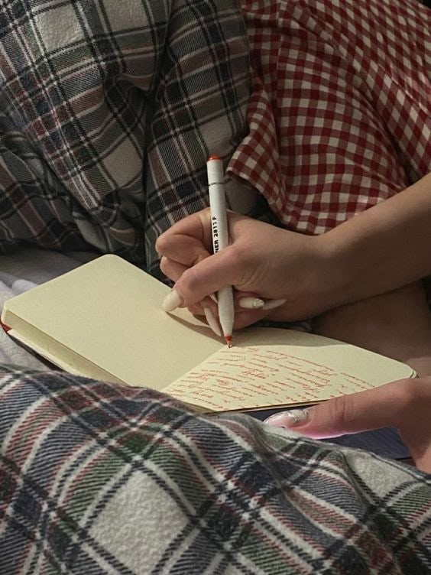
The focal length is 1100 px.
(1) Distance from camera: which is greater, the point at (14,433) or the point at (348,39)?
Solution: the point at (348,39)
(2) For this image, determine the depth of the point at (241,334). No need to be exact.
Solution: ~792 millimeters
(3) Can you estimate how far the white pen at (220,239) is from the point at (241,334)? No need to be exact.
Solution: ~70 millimeters
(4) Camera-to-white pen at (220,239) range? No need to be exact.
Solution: ~790 millimeters
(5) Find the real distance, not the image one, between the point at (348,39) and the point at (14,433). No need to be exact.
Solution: ~507 millimeters
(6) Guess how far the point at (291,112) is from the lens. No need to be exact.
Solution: ~867 millimeters
